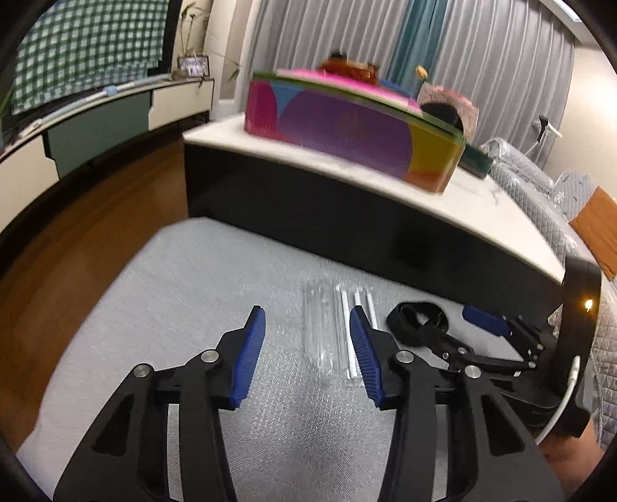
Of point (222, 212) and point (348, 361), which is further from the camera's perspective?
point (222, 212)

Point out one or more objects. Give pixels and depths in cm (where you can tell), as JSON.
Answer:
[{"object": "grey sofa", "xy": [540, 193]}, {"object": "strap", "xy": [418, 321]}, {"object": "grey mat", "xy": [185, 294], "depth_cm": 19.5}]

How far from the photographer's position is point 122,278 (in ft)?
0.61

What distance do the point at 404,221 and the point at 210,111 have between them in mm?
1679

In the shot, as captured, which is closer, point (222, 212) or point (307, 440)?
point (307, 440)

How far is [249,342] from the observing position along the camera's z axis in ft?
0.28

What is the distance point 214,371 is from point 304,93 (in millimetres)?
234

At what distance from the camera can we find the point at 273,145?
0.746ft

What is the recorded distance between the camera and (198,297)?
196mm

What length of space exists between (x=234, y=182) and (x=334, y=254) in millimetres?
133

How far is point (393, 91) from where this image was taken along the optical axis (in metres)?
0.55

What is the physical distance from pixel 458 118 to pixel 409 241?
1.666ft

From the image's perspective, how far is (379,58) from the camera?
1337mm

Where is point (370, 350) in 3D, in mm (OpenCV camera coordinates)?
(24, 38, 84)

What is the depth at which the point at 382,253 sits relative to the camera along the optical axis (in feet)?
0.80

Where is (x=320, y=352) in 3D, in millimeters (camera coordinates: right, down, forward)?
(10, 83, 184)

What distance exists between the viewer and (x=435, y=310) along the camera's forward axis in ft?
0.70

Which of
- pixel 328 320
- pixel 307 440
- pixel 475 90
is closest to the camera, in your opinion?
pixel 307 440
